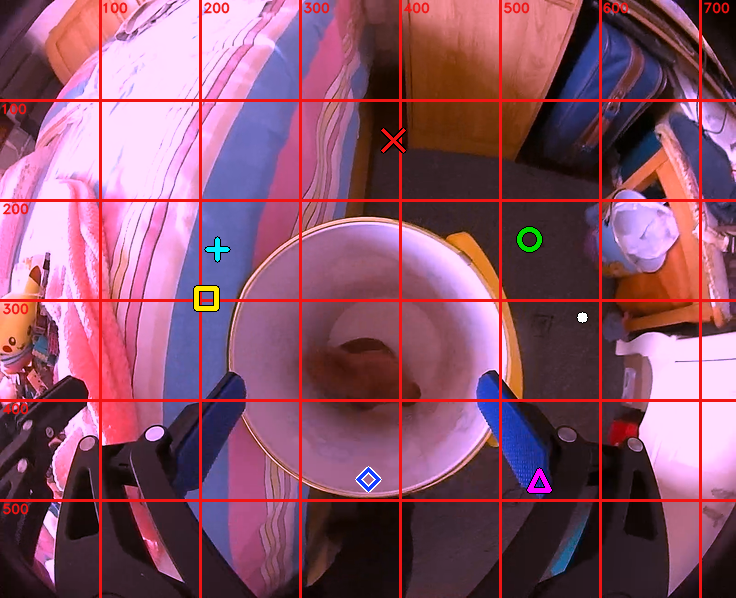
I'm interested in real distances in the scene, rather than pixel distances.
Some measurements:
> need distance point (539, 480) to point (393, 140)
880 mm
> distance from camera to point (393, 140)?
764 mm
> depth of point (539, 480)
55 mm
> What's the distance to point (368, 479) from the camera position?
216 mm
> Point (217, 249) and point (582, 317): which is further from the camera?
Point (582, 317)
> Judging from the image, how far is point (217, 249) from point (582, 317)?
827 mm
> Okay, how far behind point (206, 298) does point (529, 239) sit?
449 mm
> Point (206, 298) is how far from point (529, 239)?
751 mm
